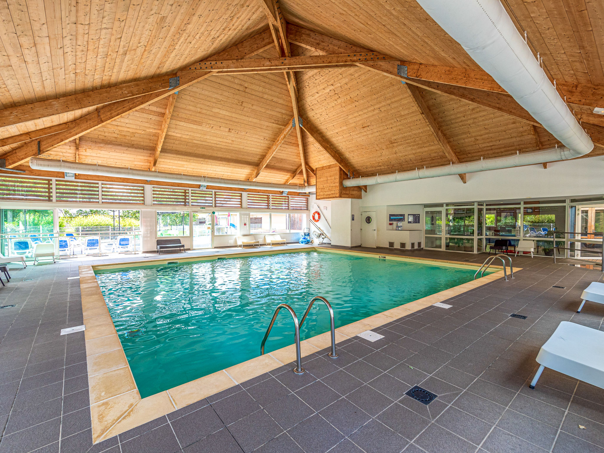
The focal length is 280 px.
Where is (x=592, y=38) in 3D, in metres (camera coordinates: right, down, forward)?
(3.50, -2.27, 3.33)

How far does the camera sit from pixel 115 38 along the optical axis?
14.4 feet

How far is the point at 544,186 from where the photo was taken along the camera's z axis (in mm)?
8922

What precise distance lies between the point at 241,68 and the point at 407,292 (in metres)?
6.51

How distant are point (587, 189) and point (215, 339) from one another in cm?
1088

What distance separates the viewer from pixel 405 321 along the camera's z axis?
12.1 feet

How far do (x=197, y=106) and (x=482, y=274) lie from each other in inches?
381

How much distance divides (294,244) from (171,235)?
630 cm

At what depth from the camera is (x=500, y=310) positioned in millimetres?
4125

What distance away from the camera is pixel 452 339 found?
312 cm

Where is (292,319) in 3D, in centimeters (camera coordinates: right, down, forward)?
(-16, 160, 473)

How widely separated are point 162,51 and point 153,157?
19.0 feet

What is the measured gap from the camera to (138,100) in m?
6.76

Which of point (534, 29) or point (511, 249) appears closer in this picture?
point (534, 29)

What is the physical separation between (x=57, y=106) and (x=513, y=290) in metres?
9.52

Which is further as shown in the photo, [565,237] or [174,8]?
[565,237]

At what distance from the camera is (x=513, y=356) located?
2744 millimetres

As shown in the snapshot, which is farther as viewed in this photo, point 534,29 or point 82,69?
point 82,69

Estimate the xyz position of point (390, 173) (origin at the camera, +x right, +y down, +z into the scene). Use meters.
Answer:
(3.98, -2.39, 12.40)

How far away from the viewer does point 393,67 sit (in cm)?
631

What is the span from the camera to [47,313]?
4137mm

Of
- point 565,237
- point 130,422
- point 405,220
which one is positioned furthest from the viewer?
point 405,220

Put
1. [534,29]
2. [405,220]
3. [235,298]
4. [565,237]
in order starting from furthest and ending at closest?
[405,220] > [565,237] > [235,298] > [534,29]
